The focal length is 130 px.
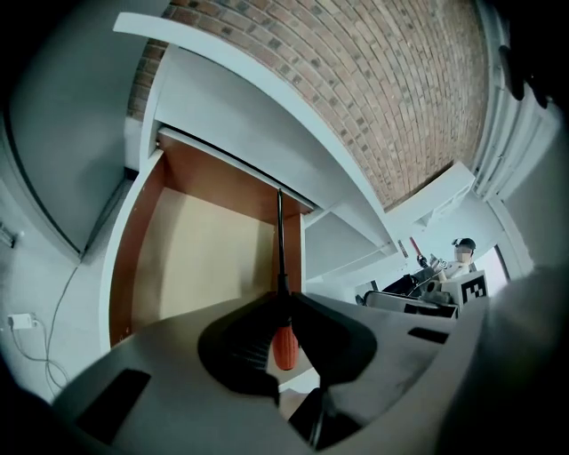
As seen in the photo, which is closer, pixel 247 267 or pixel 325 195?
pixel 325 195

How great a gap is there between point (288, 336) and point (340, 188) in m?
0.225

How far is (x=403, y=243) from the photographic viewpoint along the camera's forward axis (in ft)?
5.600

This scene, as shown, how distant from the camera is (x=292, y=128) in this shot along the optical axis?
129 mm

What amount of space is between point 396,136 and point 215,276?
1.214 meters

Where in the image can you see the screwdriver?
(282, 346)

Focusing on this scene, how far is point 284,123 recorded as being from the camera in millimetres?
123

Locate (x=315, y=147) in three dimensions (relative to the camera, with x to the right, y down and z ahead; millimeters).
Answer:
(38, -100, 151)

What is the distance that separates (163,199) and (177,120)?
0.541 feet

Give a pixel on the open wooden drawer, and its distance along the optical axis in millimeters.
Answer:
(204,259), 232 millimeters

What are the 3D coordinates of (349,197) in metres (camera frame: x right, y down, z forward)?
(0.128, -0.060, 0.245)

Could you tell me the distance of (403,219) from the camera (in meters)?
1.182

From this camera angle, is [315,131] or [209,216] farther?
[209,216]

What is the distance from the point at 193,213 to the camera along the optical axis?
0.238 metres

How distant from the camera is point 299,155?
0.160 meters

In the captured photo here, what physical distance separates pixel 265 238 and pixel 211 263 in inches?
5.73

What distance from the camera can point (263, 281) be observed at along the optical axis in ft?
0.990

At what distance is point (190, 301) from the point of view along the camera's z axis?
0.632 ft
